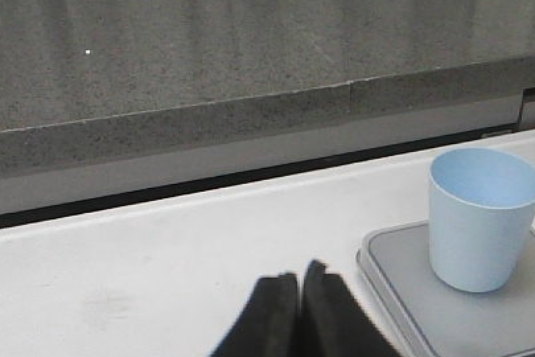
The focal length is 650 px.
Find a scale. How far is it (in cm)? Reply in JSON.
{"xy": [533, 356], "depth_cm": 41.8}
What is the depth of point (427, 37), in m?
0.722
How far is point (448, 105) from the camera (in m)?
0.691
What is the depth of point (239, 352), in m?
0.090
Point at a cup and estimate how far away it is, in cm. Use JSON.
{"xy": [486, 191], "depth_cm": 46.8}
